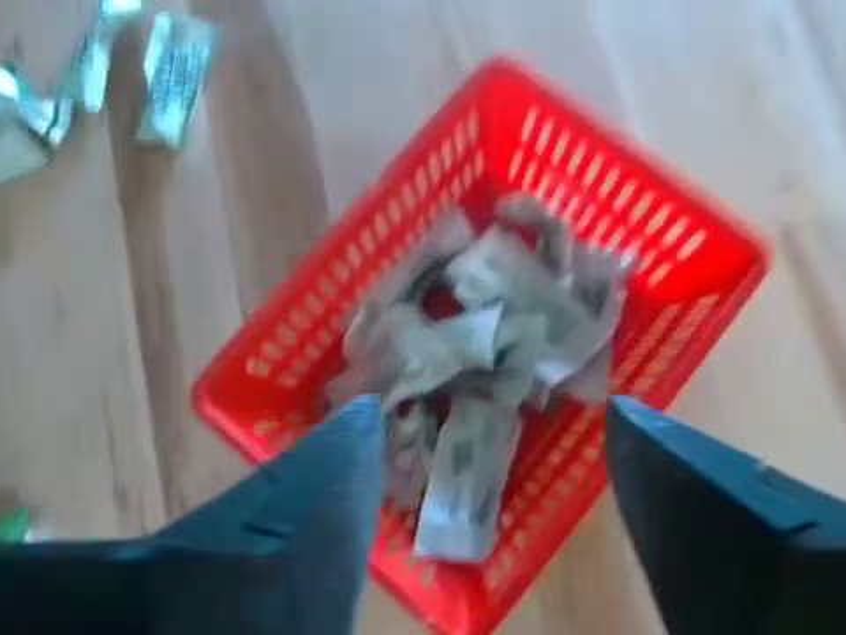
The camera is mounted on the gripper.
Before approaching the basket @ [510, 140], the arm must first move one centimetre right and four centimetres up.
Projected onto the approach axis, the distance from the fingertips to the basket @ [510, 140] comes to thirteen centimetres.
